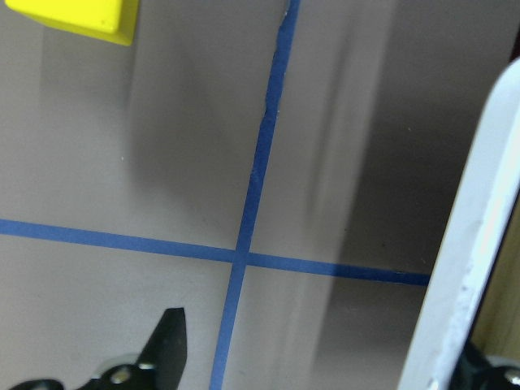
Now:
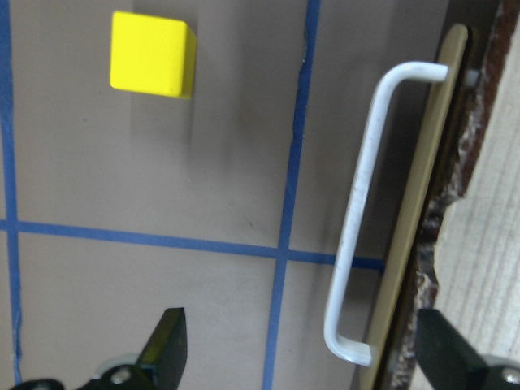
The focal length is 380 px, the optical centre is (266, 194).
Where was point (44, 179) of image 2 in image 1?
out of view
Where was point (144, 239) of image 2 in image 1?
[55, 233]
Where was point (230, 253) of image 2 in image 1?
[174, 255]
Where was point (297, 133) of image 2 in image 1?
[271, 107]
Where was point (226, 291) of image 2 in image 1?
[166, 302]
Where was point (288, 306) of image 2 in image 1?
[242, 321]
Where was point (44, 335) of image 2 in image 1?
out of view
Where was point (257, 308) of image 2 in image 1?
[205, 323]
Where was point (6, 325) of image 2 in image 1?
out of view
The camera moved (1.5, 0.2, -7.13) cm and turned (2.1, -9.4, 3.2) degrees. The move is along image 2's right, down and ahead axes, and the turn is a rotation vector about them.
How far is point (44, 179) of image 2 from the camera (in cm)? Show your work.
Same point in image 1: out of view, so can't triangulate
Estimated depth ≈ 32.4 cm
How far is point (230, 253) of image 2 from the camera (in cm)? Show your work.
Same point in image 1: (174, 255)
Lens distortion: small
Without the rotation = (174, 255) rotated by (-2.1, 9.4, -3.2) degrees = (241, 271)
Shift in y = 271 − 253 = 18 px
Pixels from centre = 271 − 194 = 77 px
Depth = (focal length × move down − pixels from centre × move ahead) / shift = (380 × 0.2 − 77 × (-7.13)) / 18 = (76 − (-549.01)) / 18 = 625.01 / 18 = 34.7 cm
